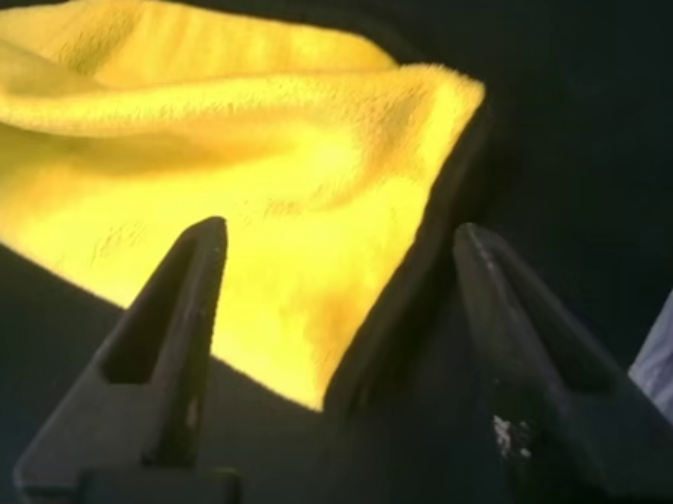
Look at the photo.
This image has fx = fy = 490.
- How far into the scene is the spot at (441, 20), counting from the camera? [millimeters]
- The depth is 194 millimeters.
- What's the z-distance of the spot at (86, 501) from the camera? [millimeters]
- Approximately 59 millimeters.
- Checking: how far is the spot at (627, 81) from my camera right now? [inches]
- It's roughly 7.0 inches from the lens.
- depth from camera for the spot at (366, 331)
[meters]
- Around 0.182 meters.
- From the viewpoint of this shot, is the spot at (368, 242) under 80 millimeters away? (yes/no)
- No.
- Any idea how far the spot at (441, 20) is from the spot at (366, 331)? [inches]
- Around 4.9 inches.
